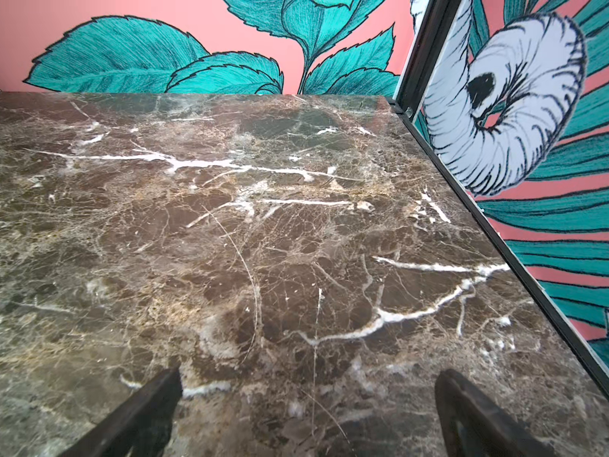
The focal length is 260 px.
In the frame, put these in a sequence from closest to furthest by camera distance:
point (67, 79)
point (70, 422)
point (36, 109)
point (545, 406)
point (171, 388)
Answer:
point (171, 388) → point (70, 422) → point (545, 406) → point (36, 109) → point (67, 79)

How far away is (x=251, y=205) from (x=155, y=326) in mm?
115

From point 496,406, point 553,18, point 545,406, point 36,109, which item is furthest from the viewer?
point 36,109

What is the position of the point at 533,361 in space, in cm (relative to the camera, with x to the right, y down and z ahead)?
(15.4, 8.3, 16.8)

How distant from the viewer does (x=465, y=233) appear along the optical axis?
0.236 metres

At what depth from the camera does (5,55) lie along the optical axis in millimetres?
326

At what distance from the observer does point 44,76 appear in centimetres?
34.6

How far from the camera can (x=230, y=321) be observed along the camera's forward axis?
168 millimetres

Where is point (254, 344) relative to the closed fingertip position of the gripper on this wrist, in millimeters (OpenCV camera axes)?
(-31, 15, 68)

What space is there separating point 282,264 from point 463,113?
328 millimetres

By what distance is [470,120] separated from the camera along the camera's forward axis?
34.0 cm

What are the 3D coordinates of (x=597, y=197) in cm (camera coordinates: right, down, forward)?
(25.0, -2.5, 21.7)

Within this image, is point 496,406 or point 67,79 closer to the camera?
point 496,406

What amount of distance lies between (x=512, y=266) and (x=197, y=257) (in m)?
0.269

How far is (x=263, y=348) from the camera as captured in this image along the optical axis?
0.523 ft

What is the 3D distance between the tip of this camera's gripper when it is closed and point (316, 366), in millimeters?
69

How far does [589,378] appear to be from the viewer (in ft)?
0.539

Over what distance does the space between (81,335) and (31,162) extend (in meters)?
0.191

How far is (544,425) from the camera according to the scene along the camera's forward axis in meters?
0.146

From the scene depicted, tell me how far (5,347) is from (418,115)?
1.762 feet

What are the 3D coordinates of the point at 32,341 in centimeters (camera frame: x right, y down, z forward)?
(-16.1, 6.2, 15.1)

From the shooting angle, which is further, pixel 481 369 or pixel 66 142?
pixel 66 142

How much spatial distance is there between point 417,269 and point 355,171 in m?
0.119

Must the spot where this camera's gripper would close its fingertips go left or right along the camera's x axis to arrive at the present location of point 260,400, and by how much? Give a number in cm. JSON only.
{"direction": "left", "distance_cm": 2.5}

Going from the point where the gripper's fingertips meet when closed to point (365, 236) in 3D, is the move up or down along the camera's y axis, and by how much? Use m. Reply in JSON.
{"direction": "up", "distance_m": 0.046}

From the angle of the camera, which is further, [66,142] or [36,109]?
[36,109]

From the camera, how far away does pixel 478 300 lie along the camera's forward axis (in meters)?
0.194
